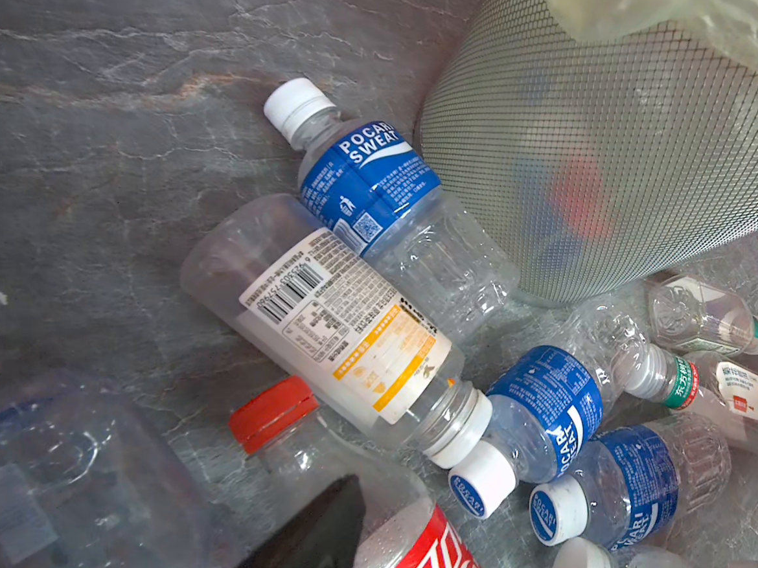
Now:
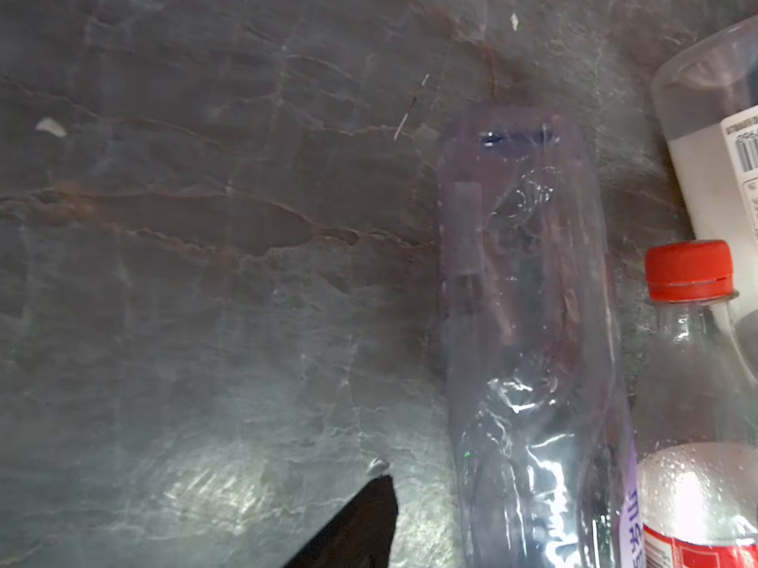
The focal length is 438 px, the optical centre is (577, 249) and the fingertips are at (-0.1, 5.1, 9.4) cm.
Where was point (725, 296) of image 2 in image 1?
[310, 412]
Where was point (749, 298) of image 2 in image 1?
[341, 401]
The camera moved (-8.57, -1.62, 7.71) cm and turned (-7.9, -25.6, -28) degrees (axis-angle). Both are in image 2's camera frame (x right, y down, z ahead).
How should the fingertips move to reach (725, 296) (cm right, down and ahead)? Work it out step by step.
Match in image 1: (310, 412)
Lens distortion: small
With the camera's turn undone = (310, 412) rotated by (7.9, 25.6, 28) degrees = (508, 252)
Shift in x = 508 − 725 = -217 px
Pixels from centre = 508 − 577 = -69 px
Depth = (focal length × move right − pixels from centre × move ahead) / shift = (438 × (-8.57) − (-69) × 7.71) / (-217) = (-3753.66 − (-531.99)) / (-217) = -3221.67 / (-217) = 14.8 cm
Right of the camera = (x − centre x) × depth / focal length = (725 − 577) × 14.8 / 438 = 5.0 cm
Down from the camera = (y − centre y) × depth / focal length = (296 − 249) × 14.8 / 438 = 1.6 cm
From the fingertips = (right, down, depth) − fingertips = (5.0, 1.6, 14.8) − (-0.1, 5.1, 9.4) = (5.1, -3.5, 5.4) cm
If I closed now, would that point be between the fingertips? no
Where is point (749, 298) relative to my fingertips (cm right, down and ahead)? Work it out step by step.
Match in image 1: (341, 401)
Lens distortion: small
With the camera's turn undone = (341, 401) rotated by (7.9, 25.6, 28) degrees = (530, 257)
Shift in x = 530 − 749 = -219 px
Pixels from centre = 530 − 577 = -47 px
Depth = (focal length × move right − pixels from centre × move ahead) / shift = (438 × (-8.57) − (-47) × 7.71) / (-219) = (-3753.66 − (-362.37)) / (-219) = -3391.29 / (-219) = 15.5 cm
Right of the camera = (x − centre x) × depth / focal length = (749 − 577) × 15.5 / 438 = 6.1 cm
Down from the camera = (y − centre y) × depth / focal length = (298 − 249) × 15.5 / 438 = 1.7 cm
From the fingertips = (right, down, depth) − fingertips = (6.1, 1.7, 15.5) − (-0.1, 5.1, 9.4) = (6.2, -3.4, 6.1) cm
If I closed now, would that point be between the fingertips? no
